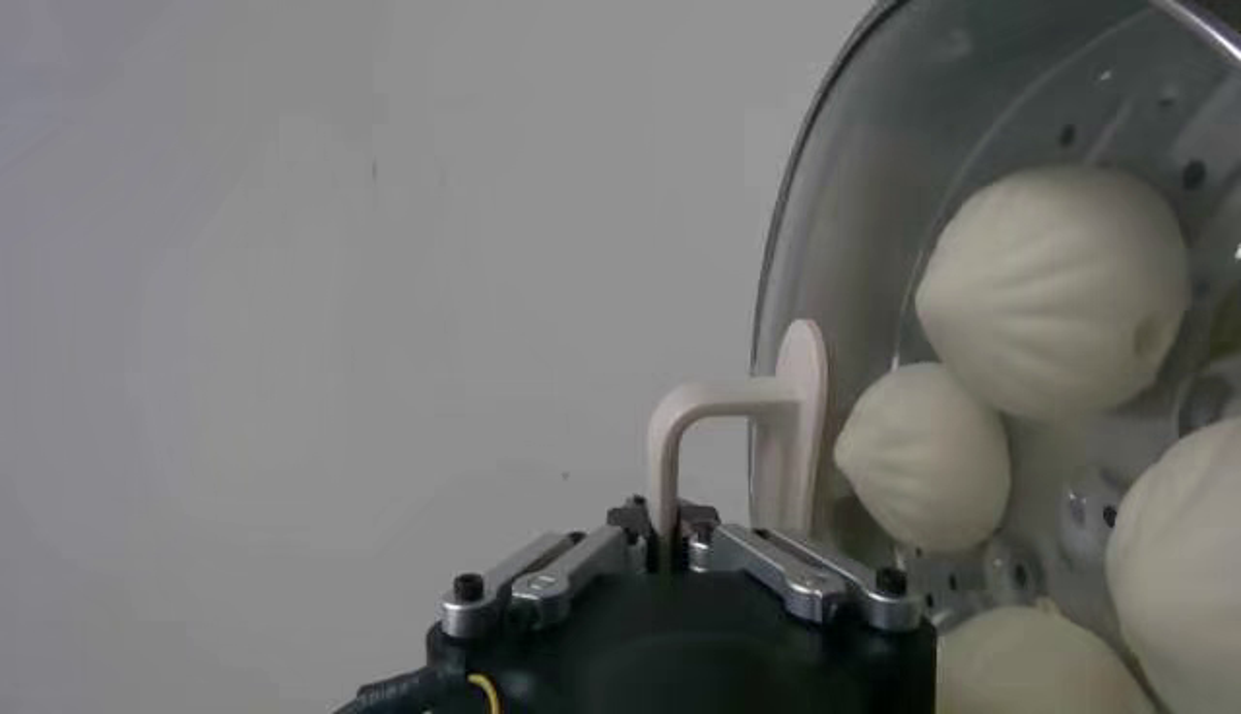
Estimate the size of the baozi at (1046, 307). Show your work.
True span ≈ 7.3 cm
Opposite edges: (997, 407), (1115, 171)
Span in pixels = √((1115 - 997)² + (407 - 171)²) = 264 px
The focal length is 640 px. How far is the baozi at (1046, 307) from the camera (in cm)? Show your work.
Distance = focal length · true span / span in pixels = 640 · 7.3 / 264 = 17.7 cm
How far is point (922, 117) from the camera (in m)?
0.23
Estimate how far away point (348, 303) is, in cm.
47.7
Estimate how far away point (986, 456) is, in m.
0.23
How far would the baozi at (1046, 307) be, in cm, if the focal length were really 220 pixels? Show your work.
Distance = focal length · true span / span in pixels = 220 · 7.3 / 264 = 6.1 cm
